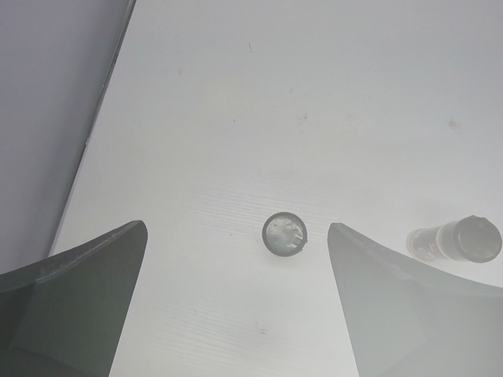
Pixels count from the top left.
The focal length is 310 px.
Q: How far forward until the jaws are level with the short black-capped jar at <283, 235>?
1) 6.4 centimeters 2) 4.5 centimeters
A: 1) 6.4 centimeters
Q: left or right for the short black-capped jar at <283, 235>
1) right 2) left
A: 1) right
